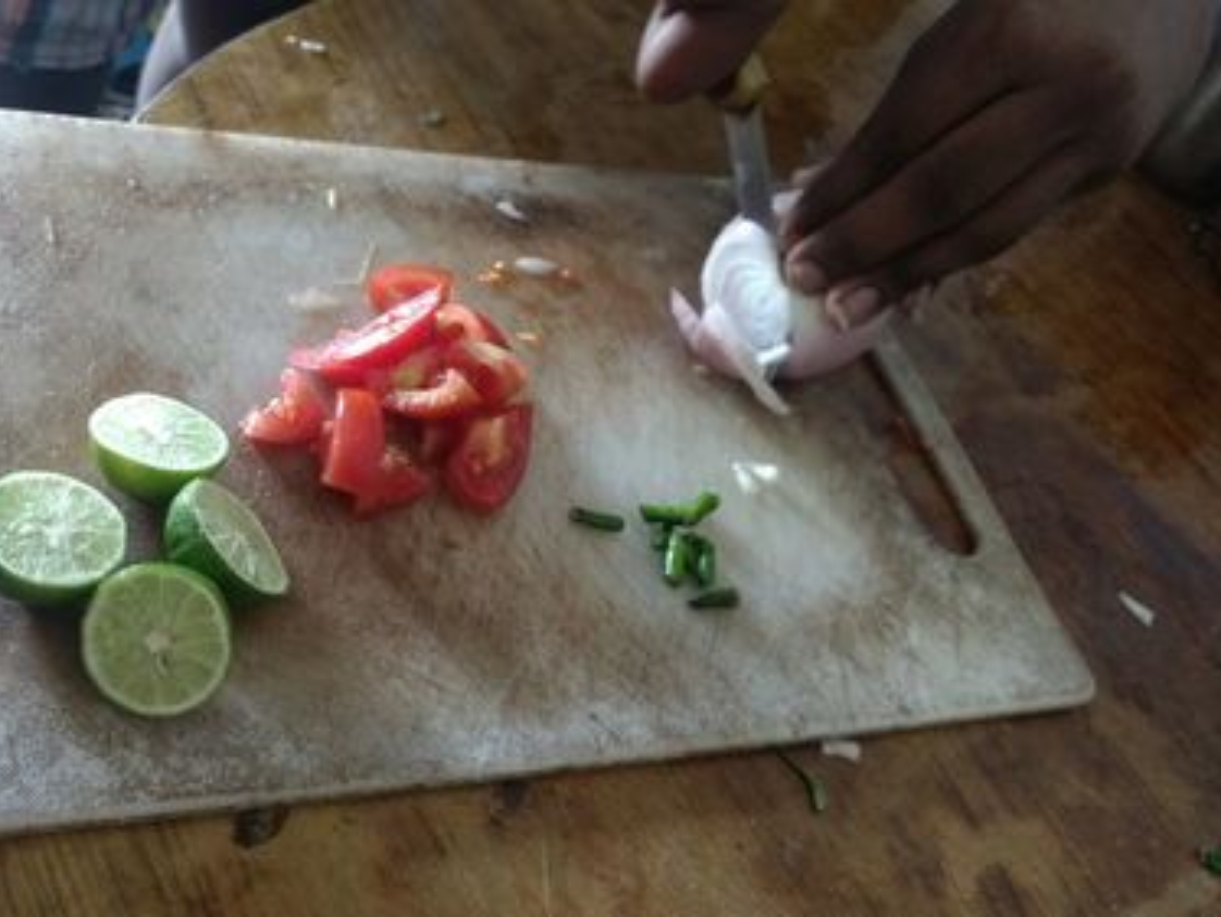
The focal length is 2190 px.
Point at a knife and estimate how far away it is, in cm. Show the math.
Pixel: (749, 141)
Endpoints: (749, 57), (759, 223)
Size in the image = sqrt((759 - 749)^2 + (223 - 57)^2) = 166 px
Physical size: about 6.2 cm
Depth = focal length * physical size / size in the image = 2190 * 6.2 / 166 = 81.8 cm
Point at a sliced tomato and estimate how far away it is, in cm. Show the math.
Pixel: (373, 341)
Endpoints: (295, 367), (439, 308)
Size in the image = sqrt((439 - 295)^2 + (367 - 308)^2) = 156 px
Physical size: about 5.1 cm
Depth = focal length * physical size / size in the image = 2190 * 5.1 / 156 = 71.6 cm
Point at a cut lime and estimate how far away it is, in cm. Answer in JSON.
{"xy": [44, 536], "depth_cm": 62.6}
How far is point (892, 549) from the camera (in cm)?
75.7
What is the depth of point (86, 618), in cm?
62.0
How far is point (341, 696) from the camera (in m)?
0.645
